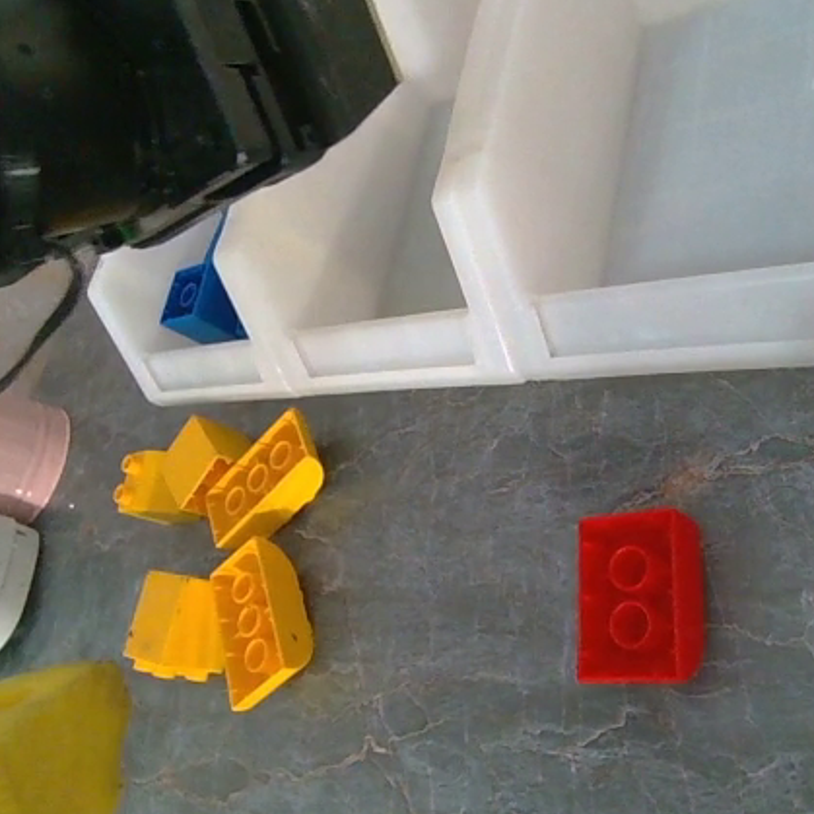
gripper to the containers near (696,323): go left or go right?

right

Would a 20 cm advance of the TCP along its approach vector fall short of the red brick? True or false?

false

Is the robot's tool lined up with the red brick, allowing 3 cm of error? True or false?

false

